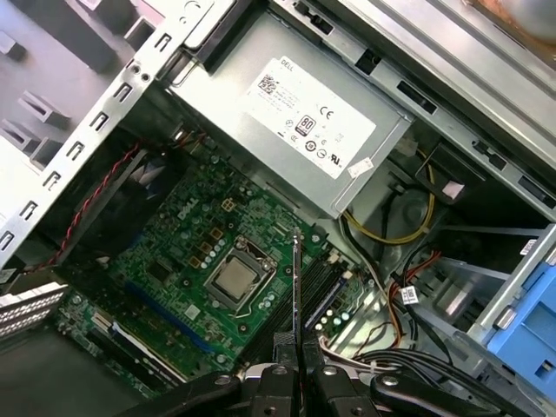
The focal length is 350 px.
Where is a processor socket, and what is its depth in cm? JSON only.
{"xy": [246, 269], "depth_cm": 34.8}
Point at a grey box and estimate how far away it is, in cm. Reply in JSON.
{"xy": [215, 95], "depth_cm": 21.5}
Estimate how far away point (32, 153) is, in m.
0.332
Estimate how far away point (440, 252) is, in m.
0.308
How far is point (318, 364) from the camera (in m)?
0.125
